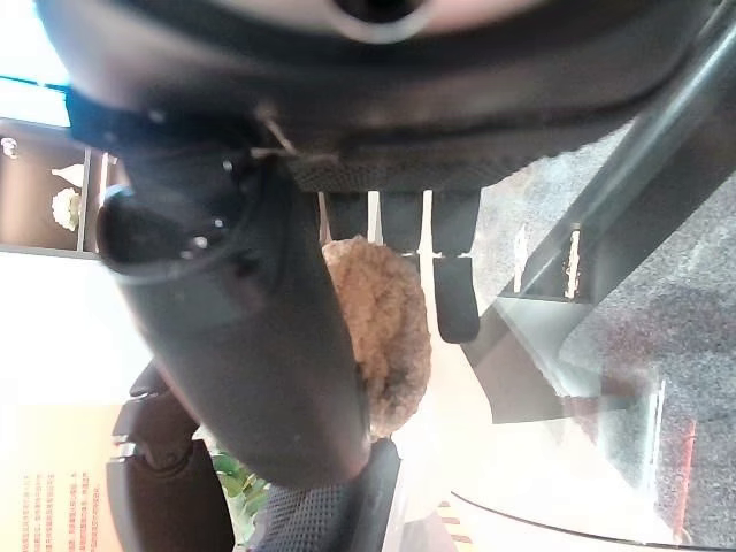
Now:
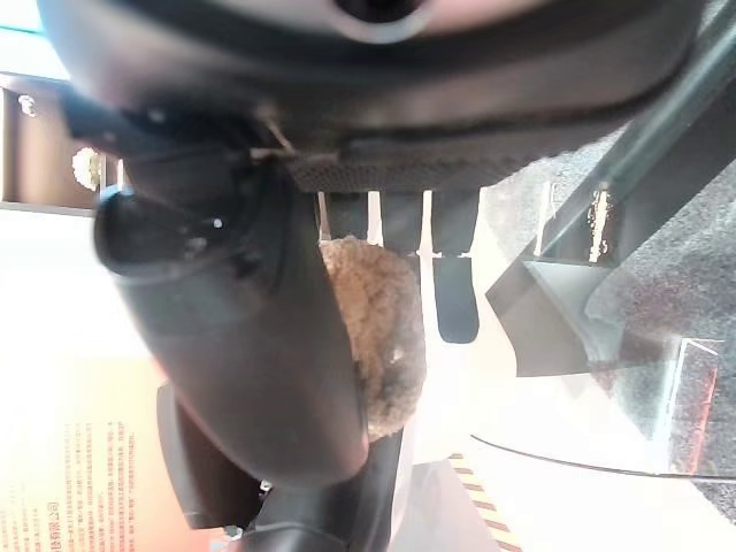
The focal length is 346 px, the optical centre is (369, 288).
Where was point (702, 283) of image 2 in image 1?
[671, 327]
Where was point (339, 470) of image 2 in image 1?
on the gripper
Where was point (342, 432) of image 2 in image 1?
on the gripper
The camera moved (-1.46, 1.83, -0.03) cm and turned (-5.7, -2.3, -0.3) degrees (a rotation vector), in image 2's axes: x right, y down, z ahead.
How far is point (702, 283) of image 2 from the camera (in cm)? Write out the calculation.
Match in image 1: (671, 327)
Lens distortion: small
Without the rotation = (671, 327) rotated by (5.7, 2.3, 0.3) degrees = (694, 295)
Shift in y = 295 - 283 = 12 px
Pixels from centre = 295 - 288 = 7 px
Depth = (focal length * move down - pixels from centre * move ahead) / shift = (346 * 1.83 - 7 * (-0.03)) / 12 = (633.18 - (-0.21)) / 12 = 633.39 / 12 = 52.8 cm
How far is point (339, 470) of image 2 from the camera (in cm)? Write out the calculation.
Match in image 1: it moves with the camera, so can't triangulate
Depth by eye ~ 9.1 cm
